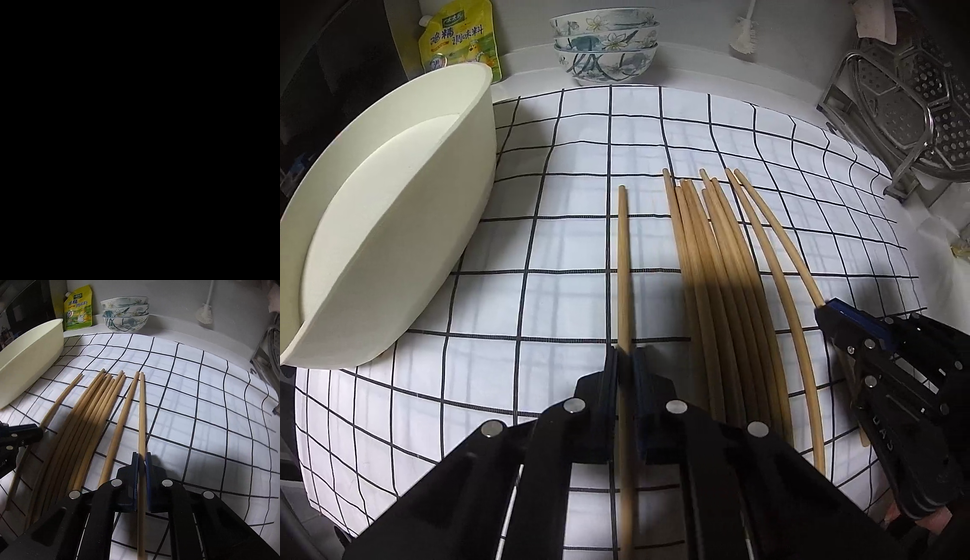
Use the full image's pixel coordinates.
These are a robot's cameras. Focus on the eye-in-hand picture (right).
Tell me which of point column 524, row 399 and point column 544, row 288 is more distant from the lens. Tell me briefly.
Point column 544, row 288 is the more distant one.
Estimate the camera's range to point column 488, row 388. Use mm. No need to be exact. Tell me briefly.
Its depth is about 117 mm.
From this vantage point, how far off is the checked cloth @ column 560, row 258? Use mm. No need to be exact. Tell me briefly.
It's 149 mm away.
